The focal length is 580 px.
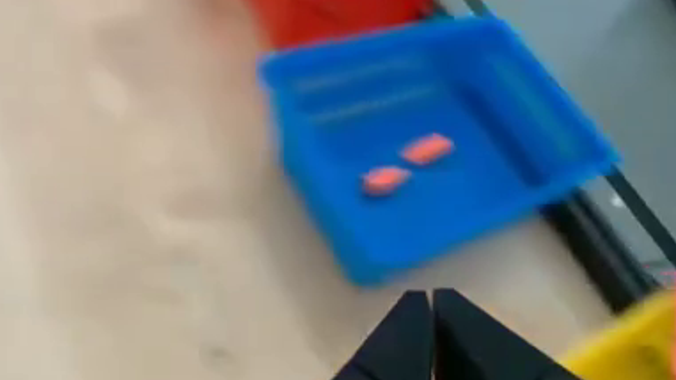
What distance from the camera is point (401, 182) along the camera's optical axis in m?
0.31

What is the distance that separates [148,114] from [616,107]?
5.935 ft

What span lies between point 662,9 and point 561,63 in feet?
2.45

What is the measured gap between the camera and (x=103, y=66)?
0.31 metres

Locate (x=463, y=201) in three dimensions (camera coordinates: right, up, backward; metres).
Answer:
(0.070, -0.007, -0.314)

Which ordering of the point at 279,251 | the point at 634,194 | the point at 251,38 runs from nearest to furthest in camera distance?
the point at 279,251 → the point at 251,38 → the point at 634,194

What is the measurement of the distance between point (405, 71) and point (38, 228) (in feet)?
0.64

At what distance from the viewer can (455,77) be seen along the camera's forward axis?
1.133 ft

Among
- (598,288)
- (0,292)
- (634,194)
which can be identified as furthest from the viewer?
(634,194)

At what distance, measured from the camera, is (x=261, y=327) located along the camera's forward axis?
0.826ft

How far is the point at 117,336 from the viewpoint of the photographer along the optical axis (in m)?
0.24

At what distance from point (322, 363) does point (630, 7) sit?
236.4 cm

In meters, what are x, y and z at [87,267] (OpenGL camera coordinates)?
(-0.106, -0.033, -0.249)

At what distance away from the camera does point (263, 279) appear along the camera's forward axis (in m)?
0.27

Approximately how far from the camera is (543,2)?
2.04 m

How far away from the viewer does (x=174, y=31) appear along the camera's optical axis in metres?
0.34

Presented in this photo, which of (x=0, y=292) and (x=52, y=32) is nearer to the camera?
(x=0, y=292)

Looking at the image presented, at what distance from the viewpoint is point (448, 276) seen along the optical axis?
289 mm

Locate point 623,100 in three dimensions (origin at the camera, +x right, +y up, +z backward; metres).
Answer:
(0.934, 0.292, -1.831)

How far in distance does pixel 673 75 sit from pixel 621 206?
75.0cm

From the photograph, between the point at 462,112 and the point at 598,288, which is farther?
the point at 462,112

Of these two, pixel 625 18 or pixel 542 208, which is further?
pixel 625 18

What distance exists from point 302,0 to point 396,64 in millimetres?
59
